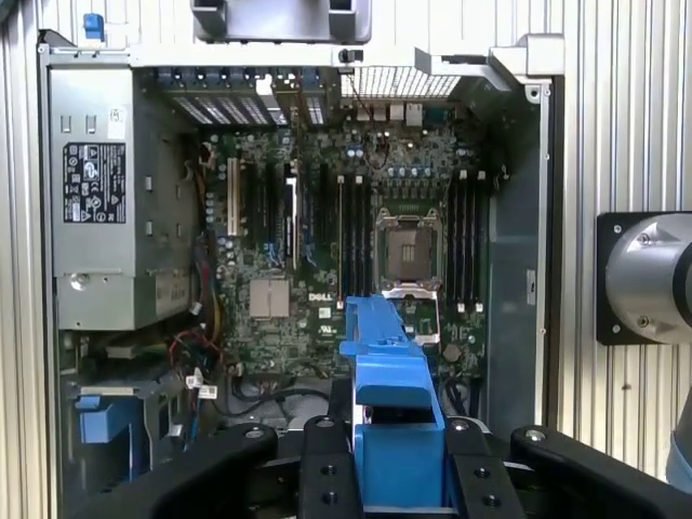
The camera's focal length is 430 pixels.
(1) How far off is the blue bracket at (390, 411) from whoever took this picture?
Solution: 0.112 m.
(2) If I'm looking through this camera, how far away is the motherboard at (323, 249)?
Solution: 0.495 m.
(3) Please give distance of the motherboard at (323, 249) from the blue bracket at (390, 411).
Solution: 0.389 m.
(4) From where this photo was taken, how far away is point (57, 327)?
Solution: 0.351 m.
(5) Work out how far point (430, 331) is from point (241, 106).
Solution: 0.318 m.
(6) What is the true 3D distance from point (57, 327) to point (426, 114)?
Solution: 0.414 m.
